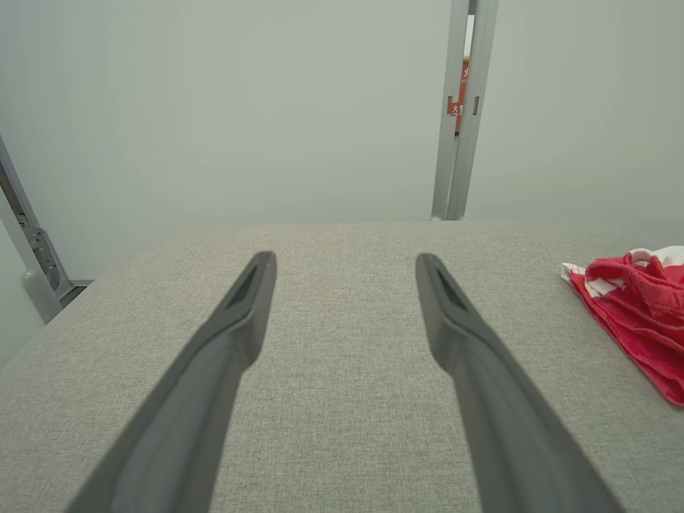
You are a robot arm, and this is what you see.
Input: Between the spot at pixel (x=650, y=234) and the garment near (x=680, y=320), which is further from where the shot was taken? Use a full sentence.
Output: For the garment near (x=680, y=320) versus the spot at pixel (x=650, y=234), the deeper object is the spot at pixel (x=650, y=234).
